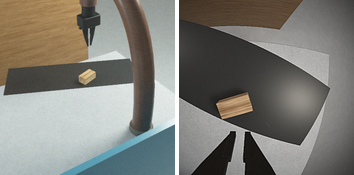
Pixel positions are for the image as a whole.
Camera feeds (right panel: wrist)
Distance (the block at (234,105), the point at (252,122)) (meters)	0.081
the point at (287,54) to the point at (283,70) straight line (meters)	0.045
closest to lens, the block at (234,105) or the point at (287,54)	block at (234,105)
